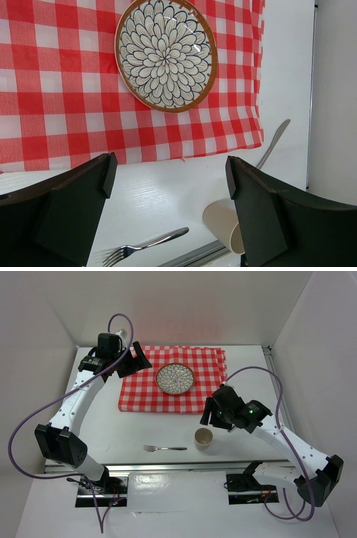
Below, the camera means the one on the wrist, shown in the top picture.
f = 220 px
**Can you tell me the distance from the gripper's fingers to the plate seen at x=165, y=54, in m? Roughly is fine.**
approximately 0.31 meters

